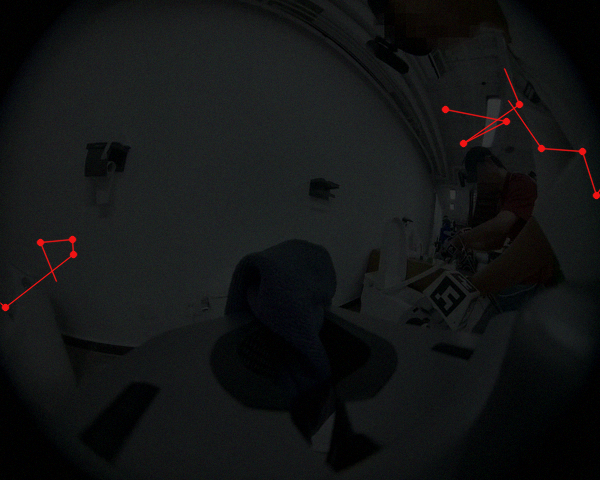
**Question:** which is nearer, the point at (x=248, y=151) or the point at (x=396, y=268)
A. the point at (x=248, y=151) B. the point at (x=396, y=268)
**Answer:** A.

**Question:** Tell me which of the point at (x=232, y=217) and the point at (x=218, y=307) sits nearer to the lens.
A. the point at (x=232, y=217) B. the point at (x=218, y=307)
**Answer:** B.

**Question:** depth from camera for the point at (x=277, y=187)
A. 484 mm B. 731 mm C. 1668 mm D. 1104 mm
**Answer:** B.

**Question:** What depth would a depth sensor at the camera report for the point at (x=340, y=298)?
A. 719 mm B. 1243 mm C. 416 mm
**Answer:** B.

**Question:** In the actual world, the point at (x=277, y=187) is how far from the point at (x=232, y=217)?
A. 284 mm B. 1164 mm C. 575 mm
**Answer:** A.

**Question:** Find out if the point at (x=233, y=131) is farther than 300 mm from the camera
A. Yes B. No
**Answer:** A.

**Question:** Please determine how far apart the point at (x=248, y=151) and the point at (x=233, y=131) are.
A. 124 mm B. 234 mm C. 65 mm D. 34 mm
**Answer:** A.

